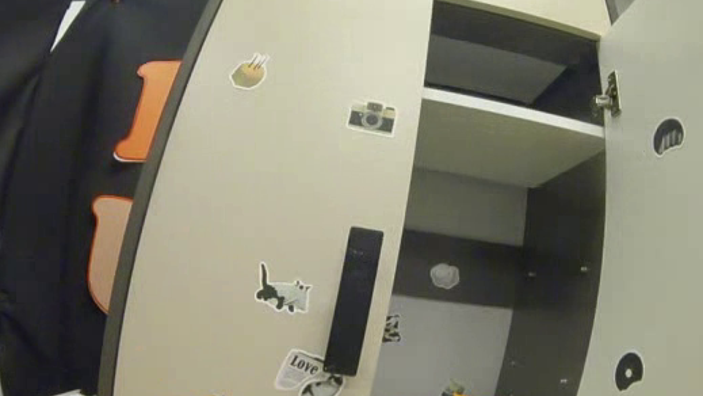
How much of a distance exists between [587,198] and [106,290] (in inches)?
38.00

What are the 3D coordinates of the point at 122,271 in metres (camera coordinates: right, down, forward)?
(-0.228, 0.085, 0.384)

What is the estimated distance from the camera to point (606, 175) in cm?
43.9

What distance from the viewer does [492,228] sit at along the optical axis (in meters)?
0.716

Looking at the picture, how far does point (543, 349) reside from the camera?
0.540 metres

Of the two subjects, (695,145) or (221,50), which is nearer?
(695,145)

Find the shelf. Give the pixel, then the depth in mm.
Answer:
[499,136], 512 mm

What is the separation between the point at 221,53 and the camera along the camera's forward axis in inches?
17.57

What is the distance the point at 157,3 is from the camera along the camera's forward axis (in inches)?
40.83

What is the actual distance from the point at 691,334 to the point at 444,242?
0.473 meters

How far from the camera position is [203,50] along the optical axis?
0.446 m

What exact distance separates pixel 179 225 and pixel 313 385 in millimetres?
218

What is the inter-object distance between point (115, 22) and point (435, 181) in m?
1.025

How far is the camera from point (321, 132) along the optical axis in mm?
428

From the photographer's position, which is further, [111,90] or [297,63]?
[111,90]

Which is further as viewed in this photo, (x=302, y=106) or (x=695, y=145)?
(x=302, y=106)

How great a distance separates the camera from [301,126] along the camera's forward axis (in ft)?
1.407

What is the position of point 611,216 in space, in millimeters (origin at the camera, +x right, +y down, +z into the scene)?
(286, 24, 416)
